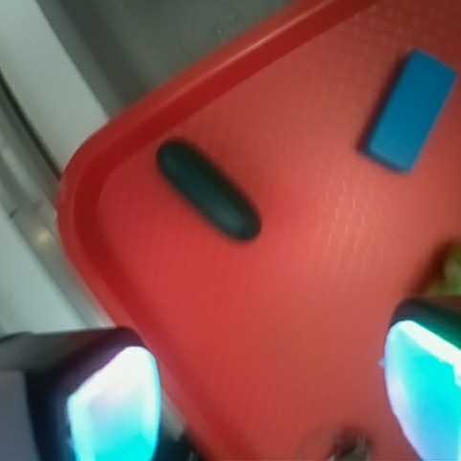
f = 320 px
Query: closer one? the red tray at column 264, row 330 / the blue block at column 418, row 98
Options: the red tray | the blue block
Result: the blue block
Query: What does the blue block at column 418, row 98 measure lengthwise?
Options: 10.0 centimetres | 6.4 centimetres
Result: 6.4 centimetres
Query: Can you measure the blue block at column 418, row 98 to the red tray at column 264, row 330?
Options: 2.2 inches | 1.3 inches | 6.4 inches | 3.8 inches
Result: 6.4 inches
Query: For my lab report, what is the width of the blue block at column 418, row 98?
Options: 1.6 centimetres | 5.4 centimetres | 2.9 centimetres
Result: 2.9 centimetres
